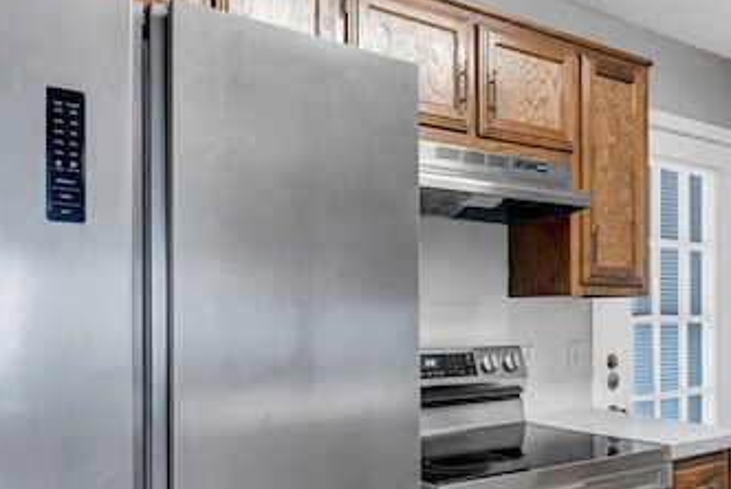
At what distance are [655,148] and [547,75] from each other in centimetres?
109

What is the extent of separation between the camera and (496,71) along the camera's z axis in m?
2.23

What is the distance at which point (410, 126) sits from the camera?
148 centimetres

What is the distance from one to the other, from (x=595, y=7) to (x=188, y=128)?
7.48 feet

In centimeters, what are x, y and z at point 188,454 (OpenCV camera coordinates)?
(-28, 34, 117)

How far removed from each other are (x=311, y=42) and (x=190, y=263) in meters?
0.47

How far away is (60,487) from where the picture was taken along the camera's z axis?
1.06m

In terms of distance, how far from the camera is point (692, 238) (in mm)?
3337

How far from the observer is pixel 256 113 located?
129 centimetres

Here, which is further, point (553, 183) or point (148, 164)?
point (553, 183)

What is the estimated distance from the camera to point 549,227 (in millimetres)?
2450

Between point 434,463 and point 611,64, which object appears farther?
point 611,64

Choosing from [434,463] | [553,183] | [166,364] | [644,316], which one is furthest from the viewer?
[644,316]

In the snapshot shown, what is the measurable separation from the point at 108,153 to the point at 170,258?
0.18 meters

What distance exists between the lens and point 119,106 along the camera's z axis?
117 centimetres

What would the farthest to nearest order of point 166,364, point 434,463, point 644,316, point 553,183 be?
point 644,316 > point 553,183 > point 434,463 > point 166,364

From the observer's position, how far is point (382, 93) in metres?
1.45

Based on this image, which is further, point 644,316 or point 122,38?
point 644,316

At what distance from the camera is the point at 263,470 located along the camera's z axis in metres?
1.23

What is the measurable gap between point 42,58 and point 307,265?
1.64 ft

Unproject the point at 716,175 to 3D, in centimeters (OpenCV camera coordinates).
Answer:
(174, -34, 344)

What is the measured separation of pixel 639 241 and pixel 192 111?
1806 millimetres

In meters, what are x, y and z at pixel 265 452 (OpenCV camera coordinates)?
(-0.17, 0.36, 1.23)
